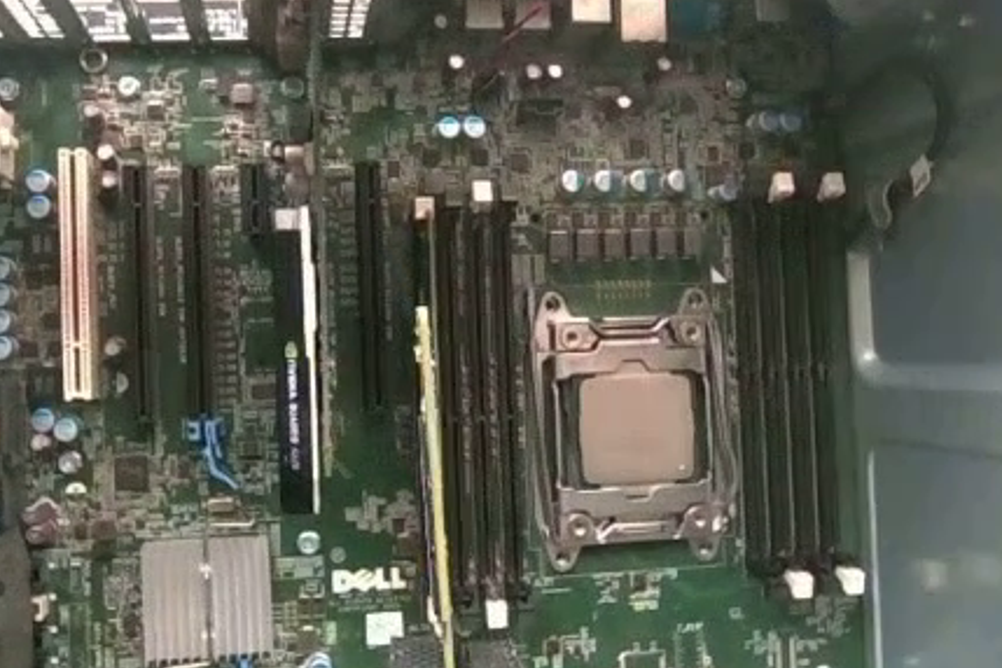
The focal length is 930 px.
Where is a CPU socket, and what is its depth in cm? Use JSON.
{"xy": [634, 456], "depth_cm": 34.1}
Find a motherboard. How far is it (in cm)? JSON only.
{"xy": [393, 351], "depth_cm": 33.8}
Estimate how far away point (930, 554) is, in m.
0.32
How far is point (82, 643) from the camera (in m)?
0.32
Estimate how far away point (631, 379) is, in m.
0.34
